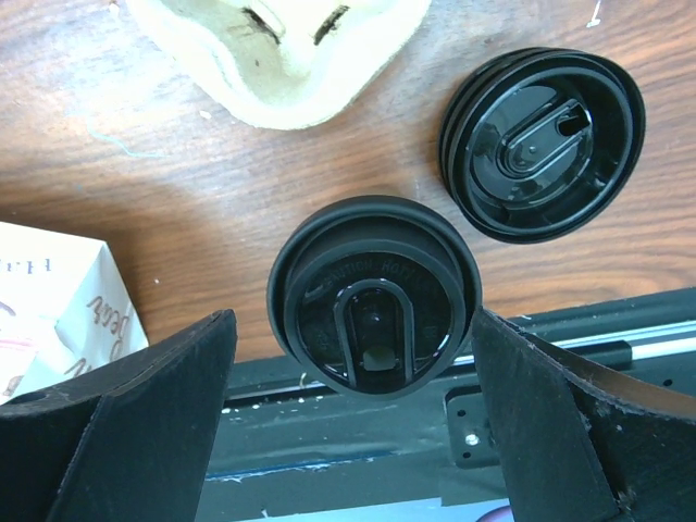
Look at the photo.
does the surface at [563, 221] exceed 10 cm in distance from the camera
[a] Yes [b] No
Answer: a
Guess how far the surface at [15, 178] is from the lens.
[a] 25.2 cm [b] 47.8 cm
Answer: a
Find the depth of the surface at [23, 322].
[a] 18.6 cm [b] 8.7 cm
Answer: a
Depth estimate for the surface at [386, 141], please.
[a] 24.2 cm [b] 12.2 cm
Answer: a
Quick check: how far is the surface at [312, 243] from the surface at [386, 141]?
[a] 10.8 cm [b] 6.5 cm
Answer: a
Compare the surface at [312, 243] with the surface at [60, 356]: which one is closer to the camera?
[a] the surface at [312, 243] [b] the surface at [60, 356]
Answer: a
I need the actual distance from the surface at [23, 322] to the surface at [60, 356], not the on-screen one.
[a] 4.5 cm [b] 1.0 cm [c] 2.1 cm
Answer: c
How far are the surface at [563, 221] and the surface at [15, 178] from each other?
[a] 44.1 cm [b] 62.2 cm [c] 31.3 cm [d] 87.7 cm
Answer: c
